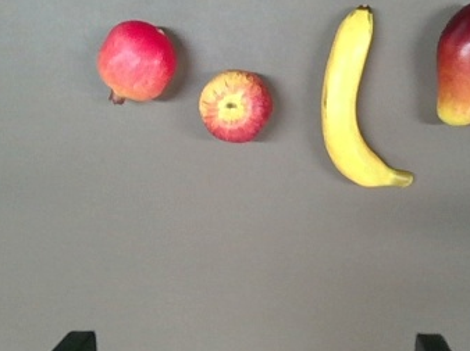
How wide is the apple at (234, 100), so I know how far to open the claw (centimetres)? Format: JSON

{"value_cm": 7.2}

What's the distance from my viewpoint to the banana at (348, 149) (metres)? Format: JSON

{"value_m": 0.554}

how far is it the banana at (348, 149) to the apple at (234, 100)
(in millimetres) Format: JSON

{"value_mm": 127}

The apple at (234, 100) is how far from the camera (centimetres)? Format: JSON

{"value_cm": 52.6}

